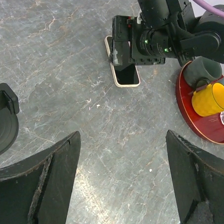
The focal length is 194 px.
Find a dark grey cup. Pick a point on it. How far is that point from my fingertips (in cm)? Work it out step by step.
Where the fingertips would meet: at (123, 135), depth ≈ 14.9 cm
Dark grey cup: at (200, 71), depth ≈ 57.8 cm
Forward = object depth - fingertip depth = 57.8 - 14.9 = 42.9 cm
Right of the fingertips ≈ 22.9 cm
Down from the fingertips ≈ -13.8 cm
Distance = √(forward² + right² + down²) = √(42.9² + 22.9² + (-13.8)²) = 50.5 cm
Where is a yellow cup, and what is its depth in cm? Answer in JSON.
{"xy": [209, 99], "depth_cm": 55.7}
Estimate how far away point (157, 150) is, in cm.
50.3
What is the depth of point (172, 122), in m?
0.562
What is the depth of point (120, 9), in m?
0.601
